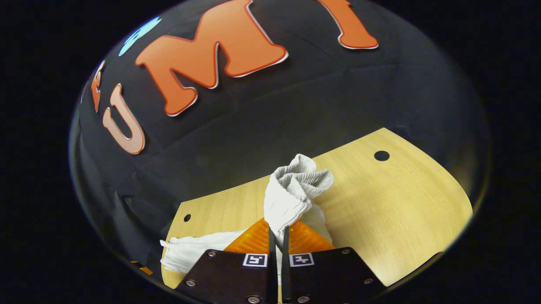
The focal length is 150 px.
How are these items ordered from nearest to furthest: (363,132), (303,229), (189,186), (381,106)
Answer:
(303,229) < (381,106) < (363,132) < (189,186)

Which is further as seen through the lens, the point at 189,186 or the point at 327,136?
the point at 189,186

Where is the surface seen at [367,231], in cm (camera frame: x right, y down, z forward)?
(22.6, 21.2, 22.6)

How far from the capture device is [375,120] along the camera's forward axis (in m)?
0.432

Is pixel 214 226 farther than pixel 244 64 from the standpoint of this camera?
Yes

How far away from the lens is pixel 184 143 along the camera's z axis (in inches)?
16.30

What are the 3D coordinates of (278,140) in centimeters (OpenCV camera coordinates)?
(2.4, -4.1, 45.9)

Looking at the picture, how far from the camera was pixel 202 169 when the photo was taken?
1.671 ft

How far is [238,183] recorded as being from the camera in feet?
1.948

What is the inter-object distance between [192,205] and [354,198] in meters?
0.716

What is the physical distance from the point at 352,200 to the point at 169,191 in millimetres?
810

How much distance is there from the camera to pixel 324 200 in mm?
371

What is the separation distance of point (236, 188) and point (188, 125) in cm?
36.7

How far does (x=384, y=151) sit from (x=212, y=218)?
729 millimetres

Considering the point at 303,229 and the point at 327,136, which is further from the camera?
the point at 327,136

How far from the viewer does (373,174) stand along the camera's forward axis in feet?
1.181

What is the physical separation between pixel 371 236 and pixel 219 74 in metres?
0.571

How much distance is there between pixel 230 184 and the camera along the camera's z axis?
59.6 cm

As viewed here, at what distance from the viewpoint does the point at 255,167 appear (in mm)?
536

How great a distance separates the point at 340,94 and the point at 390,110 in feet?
0.905

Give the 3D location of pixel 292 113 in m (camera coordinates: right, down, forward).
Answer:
(0.063, -0.125, 0.394)

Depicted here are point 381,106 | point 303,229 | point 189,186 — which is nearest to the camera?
point 303,229

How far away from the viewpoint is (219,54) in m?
0.244
